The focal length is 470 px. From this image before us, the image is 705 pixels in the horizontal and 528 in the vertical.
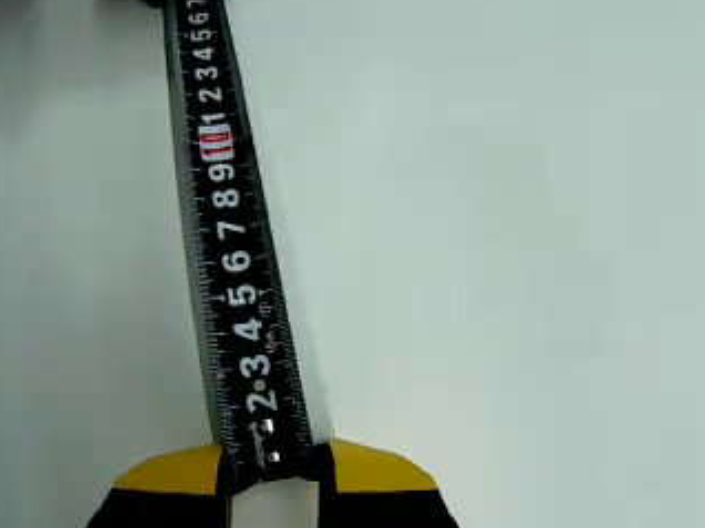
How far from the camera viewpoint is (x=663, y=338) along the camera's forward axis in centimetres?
16.0

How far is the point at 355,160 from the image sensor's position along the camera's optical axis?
15.9 centimetres

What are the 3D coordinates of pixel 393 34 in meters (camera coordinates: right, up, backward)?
(0.020, 0.093, -0.177)

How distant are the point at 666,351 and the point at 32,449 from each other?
235mm

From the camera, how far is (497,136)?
170mm

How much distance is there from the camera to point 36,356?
12.7 cm

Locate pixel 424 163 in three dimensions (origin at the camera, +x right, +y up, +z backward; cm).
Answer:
(2.6, 3.5, -16.3)

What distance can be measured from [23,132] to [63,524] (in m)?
0.147

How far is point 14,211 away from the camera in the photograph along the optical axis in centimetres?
13.7

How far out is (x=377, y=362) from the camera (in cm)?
14.3

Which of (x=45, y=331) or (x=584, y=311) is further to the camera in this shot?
(x=584, y=311)

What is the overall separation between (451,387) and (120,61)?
173 millimetres

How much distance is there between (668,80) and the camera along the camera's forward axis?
0.196 metres

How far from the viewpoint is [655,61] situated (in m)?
0.198

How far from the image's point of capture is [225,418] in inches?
4.29

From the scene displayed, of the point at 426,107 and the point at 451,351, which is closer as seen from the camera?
the point at 451,351

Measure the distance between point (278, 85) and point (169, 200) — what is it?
5.9cm

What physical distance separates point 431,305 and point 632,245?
93mm

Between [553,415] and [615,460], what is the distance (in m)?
0.037

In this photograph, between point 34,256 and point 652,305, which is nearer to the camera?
point 34,256

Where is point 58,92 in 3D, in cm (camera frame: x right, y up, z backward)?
(-11.6, 6.7, -15.1)
